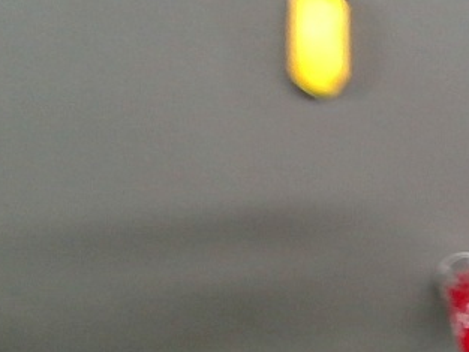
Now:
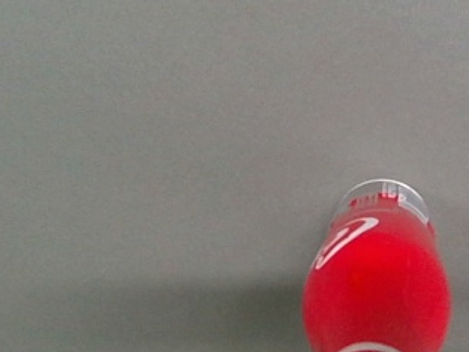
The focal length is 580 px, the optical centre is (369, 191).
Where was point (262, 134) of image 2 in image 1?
[383, 232]
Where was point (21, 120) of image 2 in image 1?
[239, 237]
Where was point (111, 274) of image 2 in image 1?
[295, 318]
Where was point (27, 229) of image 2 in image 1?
[243, 298]
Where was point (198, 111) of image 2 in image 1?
[345, 223]
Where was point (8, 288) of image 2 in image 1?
[232, 332]
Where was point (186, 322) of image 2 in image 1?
[340, 341]
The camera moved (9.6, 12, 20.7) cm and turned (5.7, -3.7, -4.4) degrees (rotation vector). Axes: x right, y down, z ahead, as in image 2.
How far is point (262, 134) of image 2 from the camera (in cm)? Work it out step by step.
Same point in image 1: (383, 232)
Lens distortion: small
Corrected for the turn = (383, 232) rotated by (-5.7, 3.7, 4.4) degrees = (415, 293)
Shift in y = 293 - 134 = 159 px
Pixels from centre = 293 - 191 = 102 px
Depth = (focal length · move down - pixels from centre · move ahead) / shift = (580 · 12 - 102 · 20.7) / 159 = (6960 - 2111.4) / 159 = 4848.6 / 159 = 30.5 cm
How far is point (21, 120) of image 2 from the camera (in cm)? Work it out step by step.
Same point in image 1: (239, 237)
Lens distortion: small
Corrected for the turn = (239, 237) rotated by (-5.7, 3.7, 4.4) degrees = (271, 286)
Shift in x = 271 - 21 = 250 px
Pixels from centre = 271 - 369 = -98 px
Depth = (focal length · move right - pixels from centre · move ahead) / shift = (580 · 9.6 - (-98) · 20.7) / 250 = (5568 - (-2028.6)) / 250 = 7596.6 / 250 = 30.4 cm
